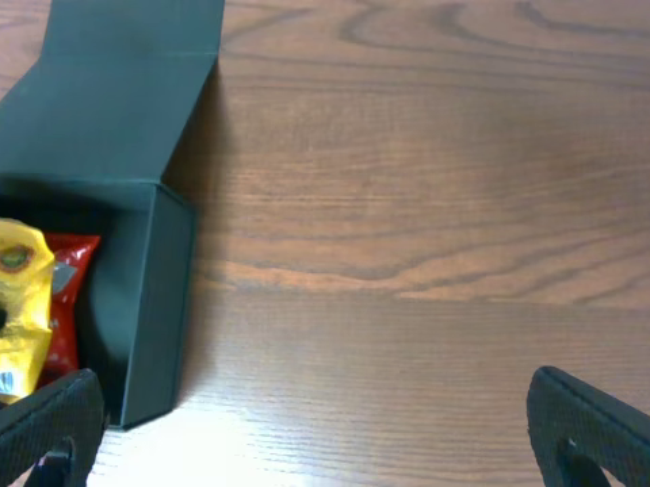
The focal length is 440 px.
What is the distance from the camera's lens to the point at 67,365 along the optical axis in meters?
0.36

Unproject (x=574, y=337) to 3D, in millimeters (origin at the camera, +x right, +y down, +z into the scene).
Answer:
(199, 75, 357)

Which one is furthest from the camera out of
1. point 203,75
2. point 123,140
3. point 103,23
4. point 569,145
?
point 103,23

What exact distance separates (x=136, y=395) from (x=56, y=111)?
0.27m

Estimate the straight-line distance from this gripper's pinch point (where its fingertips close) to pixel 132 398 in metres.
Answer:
0.25

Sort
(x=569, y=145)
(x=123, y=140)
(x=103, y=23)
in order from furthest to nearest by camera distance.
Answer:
(x=103, y=23) → (x=569, y=145) → (x=123, y=140)

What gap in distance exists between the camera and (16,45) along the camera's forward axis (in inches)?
18.42

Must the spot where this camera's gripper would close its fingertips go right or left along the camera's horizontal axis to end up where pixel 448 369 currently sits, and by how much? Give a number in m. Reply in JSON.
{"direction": "right", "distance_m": 0.104}

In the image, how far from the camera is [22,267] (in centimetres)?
32.6

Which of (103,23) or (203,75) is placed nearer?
(203,75)

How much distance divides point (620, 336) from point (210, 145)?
0.39 m

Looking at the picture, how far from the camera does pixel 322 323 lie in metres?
0.38

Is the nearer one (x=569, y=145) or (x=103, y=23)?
(x=569, y=145)

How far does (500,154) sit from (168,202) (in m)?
0.29

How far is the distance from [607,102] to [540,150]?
75 mm

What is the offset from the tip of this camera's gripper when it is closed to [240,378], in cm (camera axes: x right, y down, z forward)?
(-6.9, 8.1, 27.8)

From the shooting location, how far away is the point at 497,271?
373 mm

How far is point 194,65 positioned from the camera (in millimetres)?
429

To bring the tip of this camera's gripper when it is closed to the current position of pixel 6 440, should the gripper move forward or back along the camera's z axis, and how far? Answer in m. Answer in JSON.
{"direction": "back", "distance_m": 0.026}

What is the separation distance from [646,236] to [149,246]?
1.302 feet

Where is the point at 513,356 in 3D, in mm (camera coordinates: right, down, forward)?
(151, 91, 358)

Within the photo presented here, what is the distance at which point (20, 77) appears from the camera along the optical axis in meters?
0.46

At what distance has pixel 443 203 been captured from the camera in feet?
1.28

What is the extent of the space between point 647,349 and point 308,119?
0.34 metres

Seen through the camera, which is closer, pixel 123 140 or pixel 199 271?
pixel 123 140

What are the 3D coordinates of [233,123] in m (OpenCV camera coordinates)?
(-0.089, -0.116, 0.423)

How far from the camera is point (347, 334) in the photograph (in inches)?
14.67
